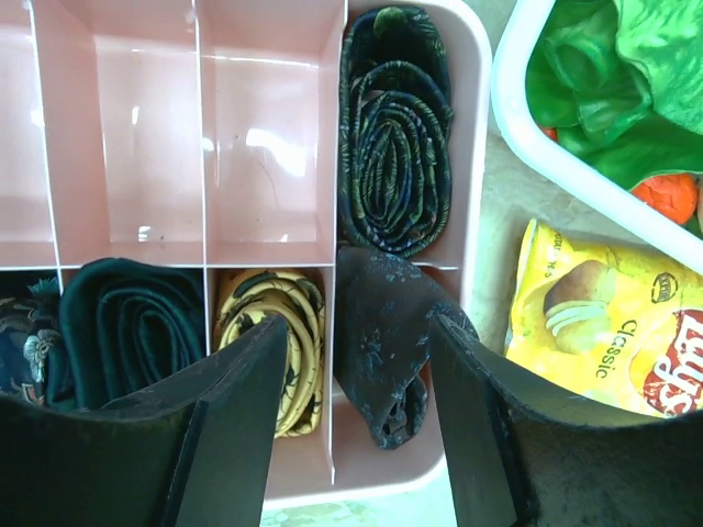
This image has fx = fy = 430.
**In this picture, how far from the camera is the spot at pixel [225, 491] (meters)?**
0.084 meters.

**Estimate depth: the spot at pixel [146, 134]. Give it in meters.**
Somewhere near 0.236 meters.

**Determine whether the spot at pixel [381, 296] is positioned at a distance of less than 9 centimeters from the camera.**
nope

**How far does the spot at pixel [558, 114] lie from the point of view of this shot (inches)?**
Around 9.7 inches.

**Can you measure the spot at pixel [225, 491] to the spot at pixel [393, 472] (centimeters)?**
~16.5 centimeters

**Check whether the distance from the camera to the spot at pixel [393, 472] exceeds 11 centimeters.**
yep

